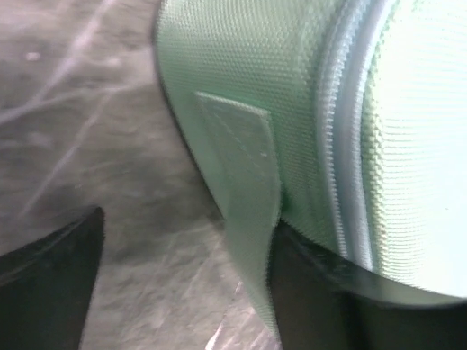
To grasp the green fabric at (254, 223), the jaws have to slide right.
